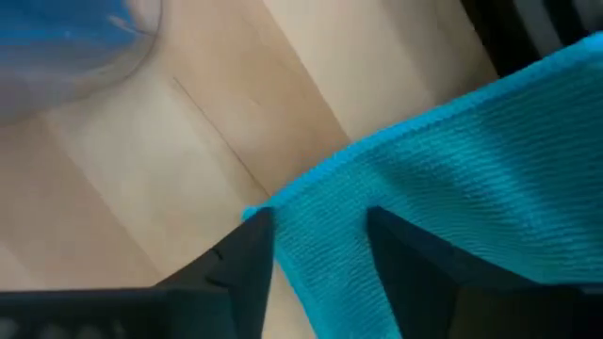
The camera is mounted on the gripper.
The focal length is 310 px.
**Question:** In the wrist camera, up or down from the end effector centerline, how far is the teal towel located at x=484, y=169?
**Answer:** Up 0.8 inches.

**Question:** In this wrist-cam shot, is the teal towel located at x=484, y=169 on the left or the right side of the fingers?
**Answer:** Right.

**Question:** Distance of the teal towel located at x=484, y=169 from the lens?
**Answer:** 4.0 inches.

